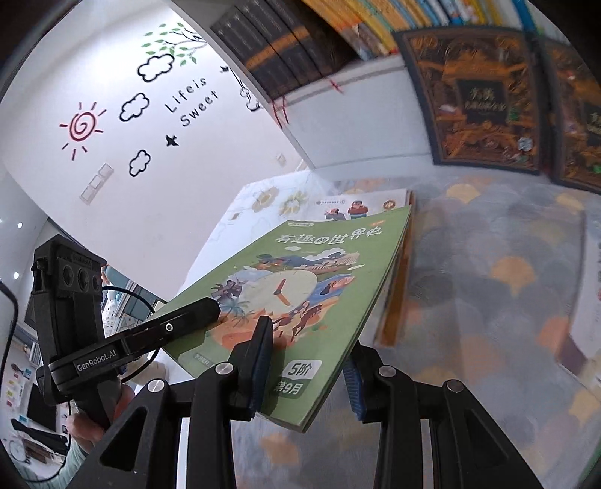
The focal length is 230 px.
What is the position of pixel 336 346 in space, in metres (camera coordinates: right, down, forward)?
(0.015, 0.036, 0.096)

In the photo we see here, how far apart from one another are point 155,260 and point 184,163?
0.665 m

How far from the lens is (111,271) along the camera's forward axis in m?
1.214

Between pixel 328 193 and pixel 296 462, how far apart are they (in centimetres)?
42.1

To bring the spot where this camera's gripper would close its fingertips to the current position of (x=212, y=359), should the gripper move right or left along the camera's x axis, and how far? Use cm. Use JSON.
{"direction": "left", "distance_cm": 5.1}

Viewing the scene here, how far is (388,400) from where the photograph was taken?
64mm

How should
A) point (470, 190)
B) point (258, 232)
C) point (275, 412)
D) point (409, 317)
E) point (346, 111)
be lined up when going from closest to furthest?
point (275, 412) < point (409, 317) < point (470, 190) < point (346, 111) < point (258, 232)

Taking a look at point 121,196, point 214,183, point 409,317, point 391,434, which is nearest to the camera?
point 391,434

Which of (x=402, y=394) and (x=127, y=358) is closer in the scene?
(x=402, y=394)

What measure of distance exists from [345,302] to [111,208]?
147.0 centimetres

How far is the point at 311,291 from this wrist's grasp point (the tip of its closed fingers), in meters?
0.023

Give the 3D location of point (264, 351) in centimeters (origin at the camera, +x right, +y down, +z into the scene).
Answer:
(-1.6, 3.7, 9.2)

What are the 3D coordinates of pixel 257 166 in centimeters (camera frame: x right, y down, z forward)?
(-36.2, -78.6, 177.6)

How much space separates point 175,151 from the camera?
126.0 centimetres

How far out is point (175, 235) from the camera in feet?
4.369

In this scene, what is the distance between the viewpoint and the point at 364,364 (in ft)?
0.270

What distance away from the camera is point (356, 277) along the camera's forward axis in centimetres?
13.5

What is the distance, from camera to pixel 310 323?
0.381 feet

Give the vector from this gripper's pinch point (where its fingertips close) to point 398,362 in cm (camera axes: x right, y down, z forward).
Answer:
(9.3, 6.0, 7.1)

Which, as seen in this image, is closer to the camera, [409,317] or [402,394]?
[402,394]

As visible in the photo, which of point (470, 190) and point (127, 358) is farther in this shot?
point (470, 190)

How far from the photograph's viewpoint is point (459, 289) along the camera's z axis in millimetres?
203

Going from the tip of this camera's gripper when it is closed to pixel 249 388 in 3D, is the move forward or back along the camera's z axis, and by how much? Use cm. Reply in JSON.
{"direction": "back", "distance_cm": 5.8}

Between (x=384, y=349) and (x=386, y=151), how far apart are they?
35.1cm

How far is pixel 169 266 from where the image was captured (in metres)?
1.329

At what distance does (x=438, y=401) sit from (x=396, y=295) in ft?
0.614

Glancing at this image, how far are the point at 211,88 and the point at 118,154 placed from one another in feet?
2.952
